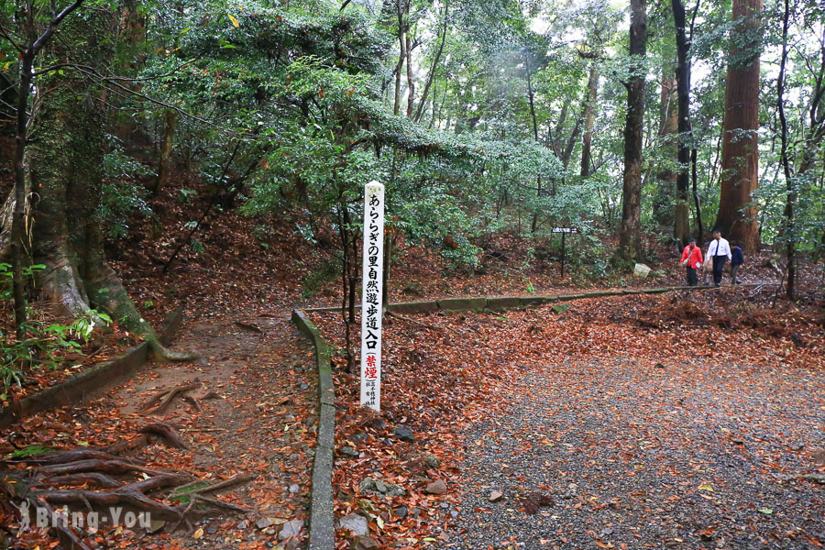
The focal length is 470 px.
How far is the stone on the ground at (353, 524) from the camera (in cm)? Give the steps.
Edge pixels: (338, 524), (368, 524)
Physical span ≈ 19.6 cm
Span in pixels = 368 − 338 = 30 px
Distance = focal length × physical span / span in pixels = 470 × 19.6 / 30 = 307.1 cm
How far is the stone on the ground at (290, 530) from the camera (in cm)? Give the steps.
Edge pixels: (278, 533), (303, 525)
Physical span ≈ 16.5 cm
Span in pixels = √((303 − 278)² + (533 − 525)²) = 26 px
Distance = focal length × physical span / span in pixels = 470 × 16.5 / 26 = 298.3 cm
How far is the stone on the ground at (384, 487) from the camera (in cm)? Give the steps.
Edge pixels: (359, 485), (405, 491)
Physical span ≈ 36.7 cm
Span in pixels = √((405 − 359)² + (491 − 485)²) = 46 px
Distance = focal length × physical span / span in pixels = 470 × 36.7 / 46 = 375.0 cm
